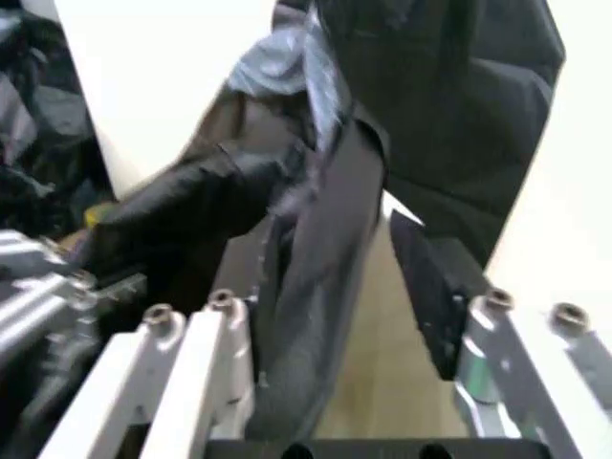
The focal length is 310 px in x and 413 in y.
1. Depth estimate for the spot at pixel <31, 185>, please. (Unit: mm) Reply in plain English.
The range from the camera to the spot at pixel <31, 185> is 571 mm.
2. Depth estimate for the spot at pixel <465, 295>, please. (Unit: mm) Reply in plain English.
The range from the camera to the spot at pixel <465, 295> is 87 mm.
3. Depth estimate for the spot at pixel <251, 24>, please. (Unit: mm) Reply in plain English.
The range from the camera to the spot at pixel <251, 24> is 402 mm.
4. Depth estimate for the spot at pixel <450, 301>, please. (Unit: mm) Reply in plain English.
The range from the camera to the spot at pixel <450, 301> is 89 mm.
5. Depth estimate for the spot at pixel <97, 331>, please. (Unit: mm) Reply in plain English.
The range from the camera to the spot at pixel <97, 331> is 153 mm.
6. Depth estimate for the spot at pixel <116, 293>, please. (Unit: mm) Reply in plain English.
The range from the camera to the spot at pixel <116, 293> is 166 mm.
